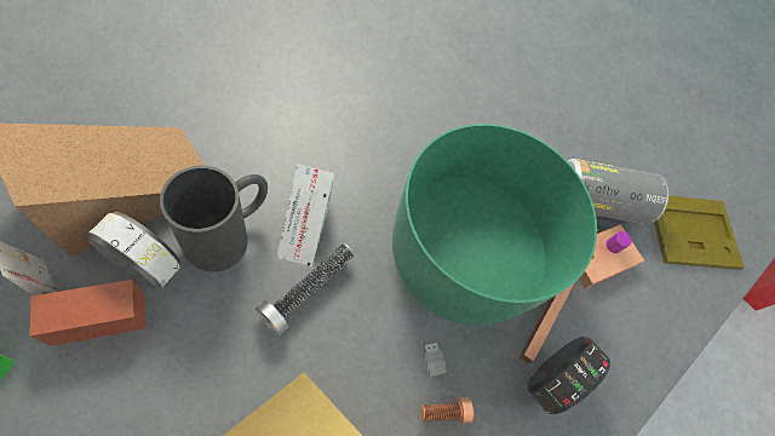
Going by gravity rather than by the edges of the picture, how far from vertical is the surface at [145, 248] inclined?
57 deg
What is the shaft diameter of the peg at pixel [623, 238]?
0.020 m
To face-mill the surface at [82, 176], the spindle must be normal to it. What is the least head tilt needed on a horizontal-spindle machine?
55 deg
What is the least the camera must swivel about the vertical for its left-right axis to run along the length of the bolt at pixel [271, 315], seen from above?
46 deg
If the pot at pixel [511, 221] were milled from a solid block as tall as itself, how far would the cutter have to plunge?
0.104 m
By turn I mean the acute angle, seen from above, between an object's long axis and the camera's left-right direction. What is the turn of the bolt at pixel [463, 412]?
5 deg
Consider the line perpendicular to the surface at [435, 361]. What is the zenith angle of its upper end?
1 deg
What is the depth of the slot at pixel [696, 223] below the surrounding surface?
0.006 m
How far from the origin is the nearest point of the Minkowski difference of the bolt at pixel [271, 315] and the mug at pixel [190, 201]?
0.058 m
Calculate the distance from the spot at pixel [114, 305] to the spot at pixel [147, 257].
0.057 m
